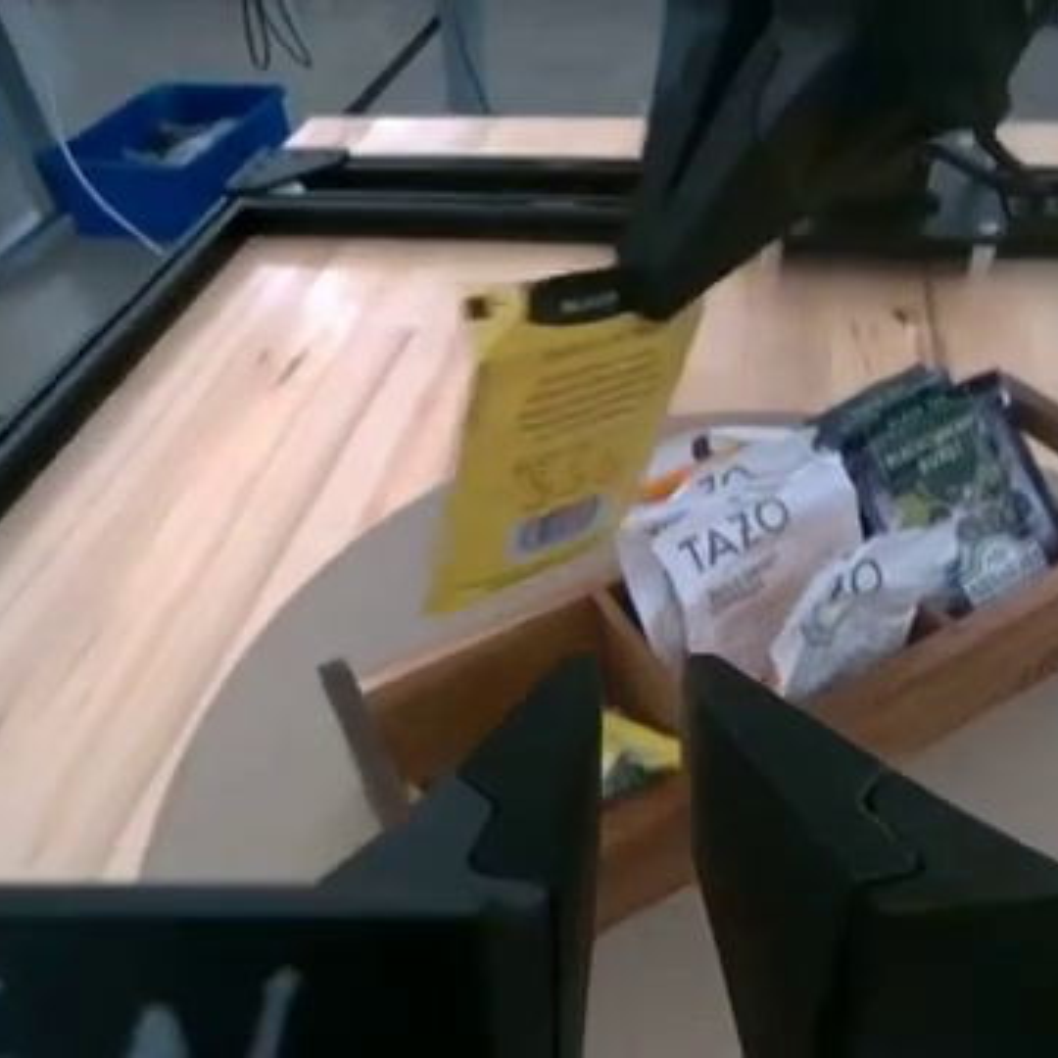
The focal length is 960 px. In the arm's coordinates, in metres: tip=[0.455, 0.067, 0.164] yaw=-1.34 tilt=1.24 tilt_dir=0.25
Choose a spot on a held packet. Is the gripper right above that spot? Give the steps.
Held packet: pixel (551, 442)
Spot straight below the gripper: below the image
Error right in the image ≈ -0.013 m
Error up in the image ≈ 0.086 m
Image right, in the arm's axes = (cos(yaw), sin(yaw)) = (cos(-1.34), sin(-1.34)) = (0.229, -0.973)
Image up, in the arm's axes = (-sin(yaw), cos(yaw)) = (0.973, 0.229)
Move = error right × image right + error up × image up = -0.013 × (0.229, -0.973) + 0.086 × (0.973, 0.229) = (0.081, 0.032) m
Target = tip + move = (0.455, 0.067) + (0.081, 0.032) = (0.536, 0.099) m
Distance to move = √(0.081² + 0.032²) = 0.087 m
Lined up (within 0.02 m)? 0.087 ≥ 0.02, so no
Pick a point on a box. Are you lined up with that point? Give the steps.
Box: pixel (891, 703)
Spot straight below the gripper: below the image
Error right in the image ≈ 0.072 m
Error up in the image ≈ 0.097 m
Image right, in the arm's axes = (cos(yaw), sin(yaw)) = (cos(-1.34), sin(-1.34)) = (0.229, -0.973)
Image up, in the arm's axes = (-sin(yaw), cos(yaw)) = (0.973, 0.229)
Move = error right × image right + error up × image up = 0.072 × (0.229, -0.973) + 0.097 × (0.973, 0.229) = (0.111, -0.048) m
Target = tip + move = (0.455, 0.067) + (0.111, -0.048) = (0.566, 0.019) m
Distance to move = √(0.111² + (-0.048)²) = 0.121 m
Lined up (within 0.02 m)? 0.121 ≥ 0.02, so no
